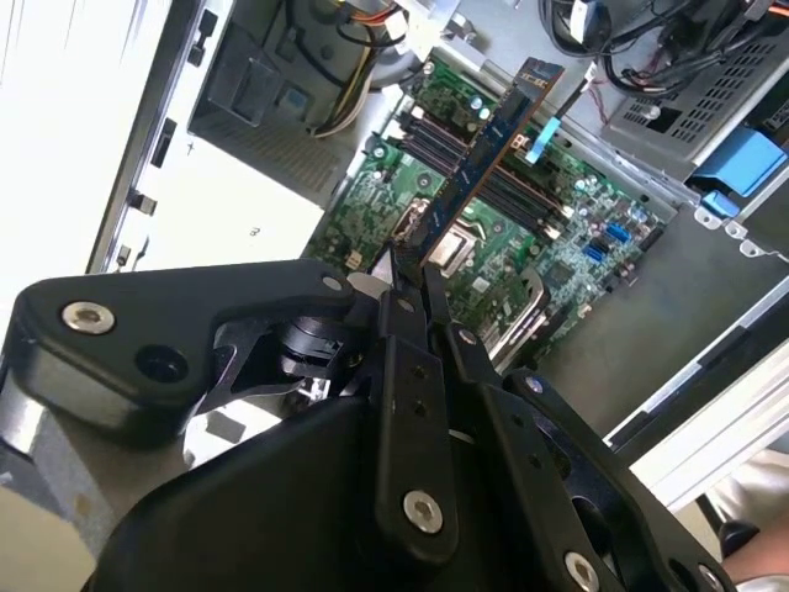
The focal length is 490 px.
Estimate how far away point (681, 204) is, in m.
0.412
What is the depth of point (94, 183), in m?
0.252
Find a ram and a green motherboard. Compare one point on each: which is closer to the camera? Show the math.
Ram: pixel (493, 141), depth ≈ 15.5 cm
Green motherboard: pixel (580, 247), depth ≈ 42.2 cm
Compare the depths: 15.5 < 42.2
Closer: ram
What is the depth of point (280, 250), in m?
0.281
